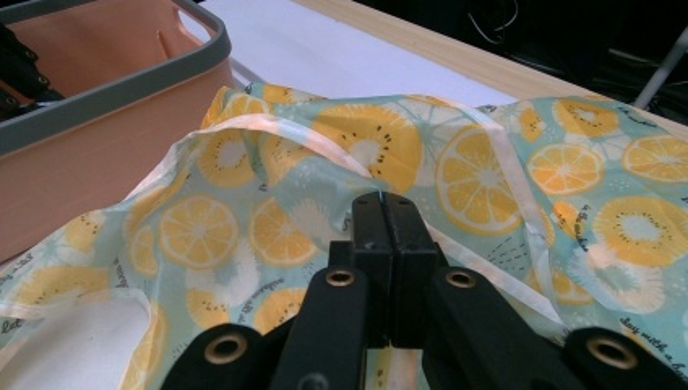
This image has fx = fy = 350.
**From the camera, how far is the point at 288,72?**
Roughly 38 cm.

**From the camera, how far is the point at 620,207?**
Roughly 23 cm.

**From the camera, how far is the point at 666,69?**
Roughly 131 cm.

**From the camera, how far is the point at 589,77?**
Roughly 134 cm.

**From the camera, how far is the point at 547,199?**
Roughly 25 cm.

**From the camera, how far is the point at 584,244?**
Roughly 23 cm.

